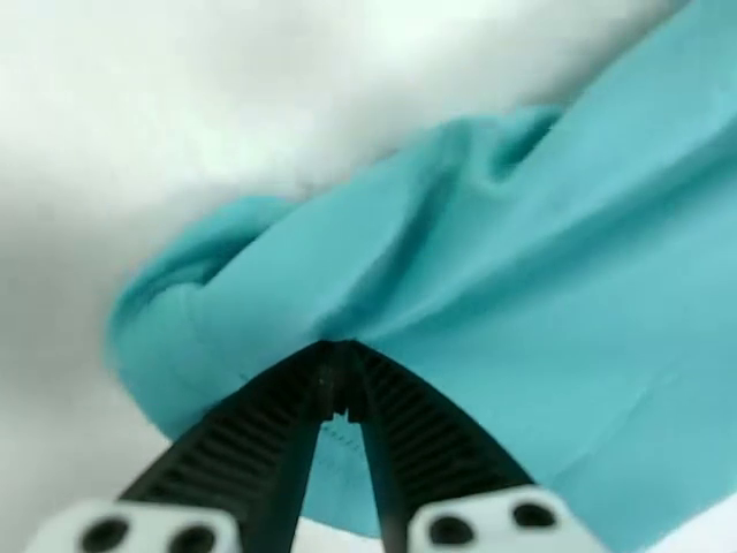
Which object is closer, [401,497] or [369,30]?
[401,497]

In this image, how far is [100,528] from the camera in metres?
0.074

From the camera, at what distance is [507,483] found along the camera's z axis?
84 mm

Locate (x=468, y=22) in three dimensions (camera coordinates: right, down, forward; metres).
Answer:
(0.025, -0.062, 0.128)

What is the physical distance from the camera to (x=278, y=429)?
97 mm

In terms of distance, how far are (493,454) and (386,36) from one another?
0.098m

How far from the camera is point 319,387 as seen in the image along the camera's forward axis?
11.3 centimetres

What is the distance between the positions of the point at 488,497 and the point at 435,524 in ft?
0.033

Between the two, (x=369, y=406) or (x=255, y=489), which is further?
(x=369, y=406)

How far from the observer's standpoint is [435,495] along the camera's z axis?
8.3 cm

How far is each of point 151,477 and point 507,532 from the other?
2.22 inches

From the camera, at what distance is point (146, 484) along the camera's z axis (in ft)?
0.275

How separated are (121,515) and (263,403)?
0.034 m

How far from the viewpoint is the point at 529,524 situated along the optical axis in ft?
0.257

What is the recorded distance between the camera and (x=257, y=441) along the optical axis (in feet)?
0.309

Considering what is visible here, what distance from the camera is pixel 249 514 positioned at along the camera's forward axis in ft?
0.259

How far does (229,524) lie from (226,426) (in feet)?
0.084

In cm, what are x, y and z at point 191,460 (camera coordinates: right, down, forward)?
(-3.0, 3.2, 9.0)

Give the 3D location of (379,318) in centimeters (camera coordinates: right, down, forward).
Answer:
(0.3, 1.1, 13.8)
